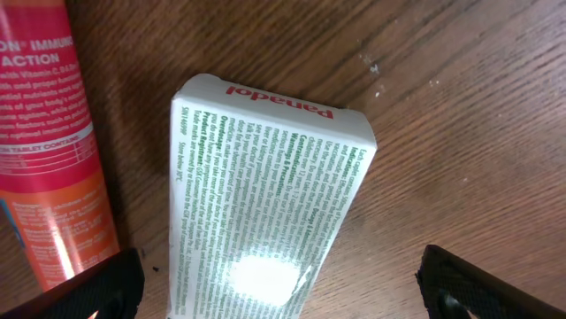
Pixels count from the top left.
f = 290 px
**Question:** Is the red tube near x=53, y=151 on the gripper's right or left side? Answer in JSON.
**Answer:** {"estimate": "left"}

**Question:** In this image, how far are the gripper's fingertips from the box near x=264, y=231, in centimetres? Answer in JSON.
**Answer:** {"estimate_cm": 1.9}

